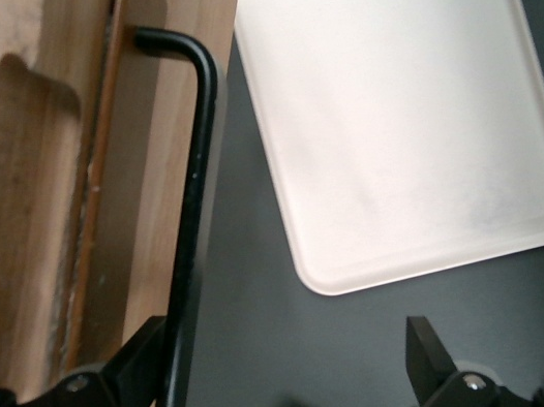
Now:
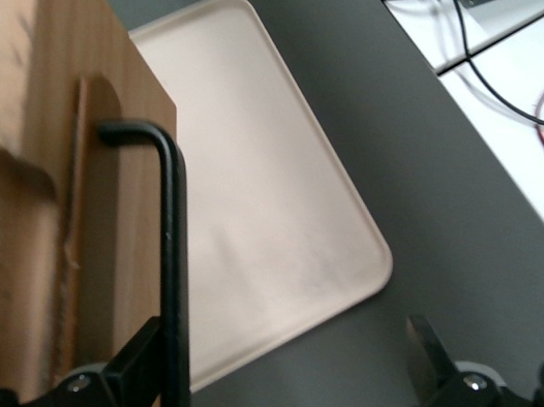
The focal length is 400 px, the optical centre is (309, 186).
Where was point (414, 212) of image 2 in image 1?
out of view
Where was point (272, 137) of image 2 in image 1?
[472, 50]
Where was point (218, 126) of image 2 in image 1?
[413, 25]
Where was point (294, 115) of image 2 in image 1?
[504, 27]
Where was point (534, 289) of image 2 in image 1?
out of view
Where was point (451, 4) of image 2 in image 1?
out of view
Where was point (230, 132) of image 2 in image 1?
[425, 35]
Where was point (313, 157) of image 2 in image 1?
[515, 83]
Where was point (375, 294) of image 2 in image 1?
out of view
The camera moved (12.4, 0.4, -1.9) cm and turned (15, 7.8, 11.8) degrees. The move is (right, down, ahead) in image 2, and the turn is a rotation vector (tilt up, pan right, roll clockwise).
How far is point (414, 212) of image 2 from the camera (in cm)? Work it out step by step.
Match in image 1: out of view, so can't triangulate
Depth by eye ≈ 42.1 cm
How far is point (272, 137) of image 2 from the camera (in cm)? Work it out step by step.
Match in image 1: (472, 50)
Lens distortion: small
With the camera's turn undone = (472, 50) rotated by (-15, -7.8, -11.8) degrees = (387, 140)
Disparity in x = 387 − 272 = 115 px
Pixels from centre = 387 − 309 = 78 px
Depth = (focal length × move right − pixels from centre × move ahead) / disparity = (400 × 12.4 − 78 × (-1.9)) / 115 = (4960 − (-148.2)) / 115 = 5108.2 / 115 = 44.4 cm
